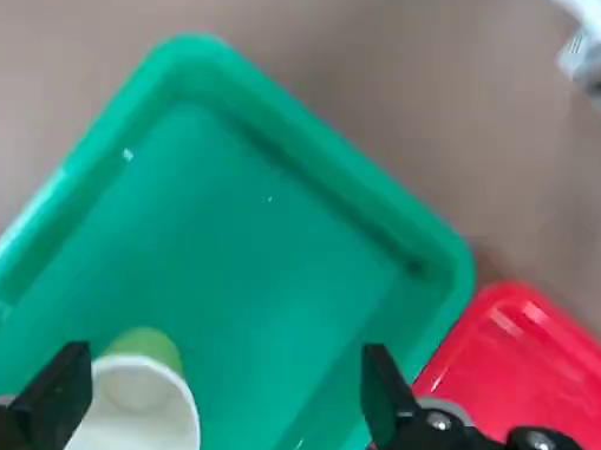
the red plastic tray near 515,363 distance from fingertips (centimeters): 28.6
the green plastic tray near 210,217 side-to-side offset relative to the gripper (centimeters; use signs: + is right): -2.4
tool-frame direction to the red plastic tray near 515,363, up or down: down
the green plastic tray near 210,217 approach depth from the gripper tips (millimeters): 160
